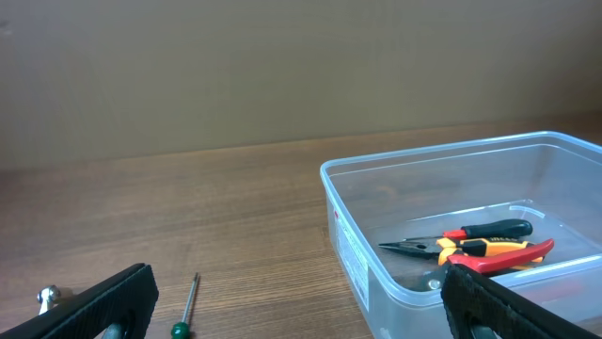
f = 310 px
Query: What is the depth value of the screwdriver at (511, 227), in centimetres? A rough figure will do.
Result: 34 cm
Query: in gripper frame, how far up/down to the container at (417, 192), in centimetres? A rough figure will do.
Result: 12 cm down
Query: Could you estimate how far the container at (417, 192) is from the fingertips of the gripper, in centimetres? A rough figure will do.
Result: 31 cm
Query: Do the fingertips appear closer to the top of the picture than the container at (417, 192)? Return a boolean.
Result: false
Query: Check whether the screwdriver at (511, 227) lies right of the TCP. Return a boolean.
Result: true
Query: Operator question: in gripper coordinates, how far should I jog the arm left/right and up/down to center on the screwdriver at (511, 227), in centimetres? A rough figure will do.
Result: 24 cm to the right and 13 cm down
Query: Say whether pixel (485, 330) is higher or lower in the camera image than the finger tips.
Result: lower
